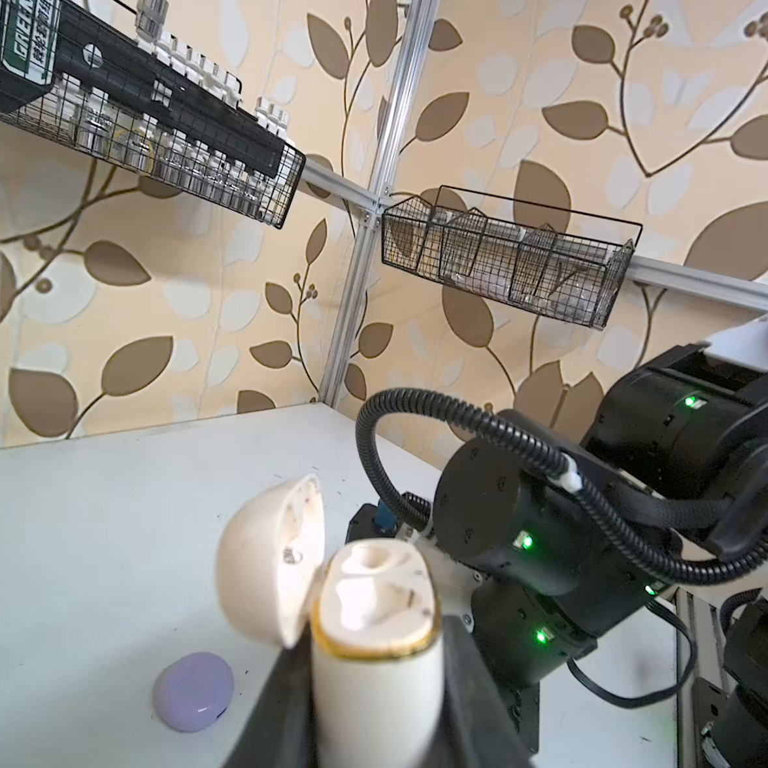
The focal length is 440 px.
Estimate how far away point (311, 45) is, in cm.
68.6
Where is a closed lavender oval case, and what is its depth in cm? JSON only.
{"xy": [194, 690], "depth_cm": 30.4}
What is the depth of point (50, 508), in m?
0.446
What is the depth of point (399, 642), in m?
0.064
